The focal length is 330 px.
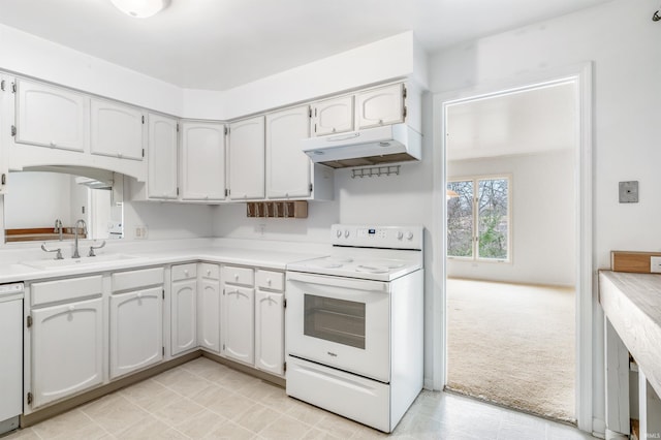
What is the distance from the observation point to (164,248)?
329 centimetres

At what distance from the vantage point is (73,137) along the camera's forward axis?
2447 millimetres

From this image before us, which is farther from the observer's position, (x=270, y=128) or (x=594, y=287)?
(x=270, y=128)

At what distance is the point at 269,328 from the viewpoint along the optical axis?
247 centimetres

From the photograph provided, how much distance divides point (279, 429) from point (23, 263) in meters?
2.09

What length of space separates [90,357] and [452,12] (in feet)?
10.5

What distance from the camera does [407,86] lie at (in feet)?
7.35

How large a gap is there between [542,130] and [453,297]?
109 inches

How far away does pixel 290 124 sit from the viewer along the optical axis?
279 centimetres

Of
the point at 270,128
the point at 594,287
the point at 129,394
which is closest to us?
the point at 594,287

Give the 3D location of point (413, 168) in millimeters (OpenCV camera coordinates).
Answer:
(632, -388, 2527)

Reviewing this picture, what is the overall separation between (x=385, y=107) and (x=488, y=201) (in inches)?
209

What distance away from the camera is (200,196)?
320 cm

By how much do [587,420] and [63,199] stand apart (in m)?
3.94

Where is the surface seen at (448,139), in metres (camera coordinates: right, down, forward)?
(1.86, -1.26, 5.22)

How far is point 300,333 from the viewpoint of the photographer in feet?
7.41

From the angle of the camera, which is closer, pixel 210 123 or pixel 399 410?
pixel 399 410

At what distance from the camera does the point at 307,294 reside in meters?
2.25

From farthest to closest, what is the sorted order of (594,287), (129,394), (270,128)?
(270,128) → (129,394) → (594,287)

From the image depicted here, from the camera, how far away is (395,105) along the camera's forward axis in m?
2.27

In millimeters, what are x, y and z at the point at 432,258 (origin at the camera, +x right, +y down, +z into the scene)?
(747, 285, 2443)

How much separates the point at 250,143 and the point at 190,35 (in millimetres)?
995
